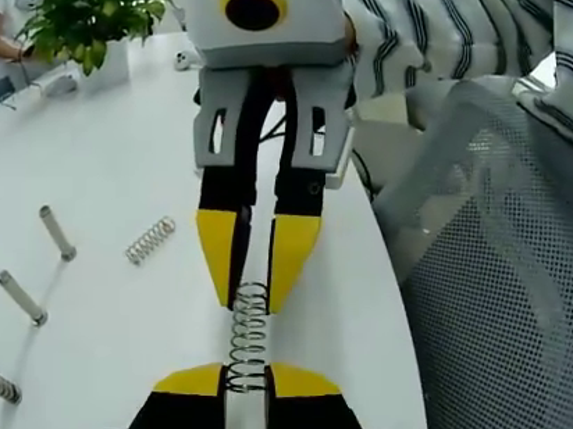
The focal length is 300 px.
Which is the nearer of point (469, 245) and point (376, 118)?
point (469, 245)

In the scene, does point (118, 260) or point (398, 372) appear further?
point (118, 260)

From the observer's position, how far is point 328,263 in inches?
9.68

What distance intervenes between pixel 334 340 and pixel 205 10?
0.21m

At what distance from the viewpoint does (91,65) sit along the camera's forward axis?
524mm

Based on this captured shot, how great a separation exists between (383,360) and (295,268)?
0.12 m

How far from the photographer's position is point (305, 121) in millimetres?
140

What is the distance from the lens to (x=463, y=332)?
7.78 inches

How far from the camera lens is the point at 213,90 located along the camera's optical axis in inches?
5.83

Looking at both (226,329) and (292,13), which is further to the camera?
(226,329)

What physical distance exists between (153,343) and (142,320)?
0.02 metres

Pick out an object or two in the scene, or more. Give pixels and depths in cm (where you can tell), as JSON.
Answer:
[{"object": "potted plant", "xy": [93, 17], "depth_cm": 45.1}, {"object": "loose spring", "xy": [149, 240], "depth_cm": 23.6}, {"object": "mesh chair", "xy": [509, 303]}]

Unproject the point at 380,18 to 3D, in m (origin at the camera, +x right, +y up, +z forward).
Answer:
(0.077, 0.151, 0.183)

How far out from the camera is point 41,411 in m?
0.11

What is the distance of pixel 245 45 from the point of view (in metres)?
0.13

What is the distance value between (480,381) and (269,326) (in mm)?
174

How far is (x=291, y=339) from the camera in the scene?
19.1cm

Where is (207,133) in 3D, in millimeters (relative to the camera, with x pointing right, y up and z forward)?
(-40, 42, 145)
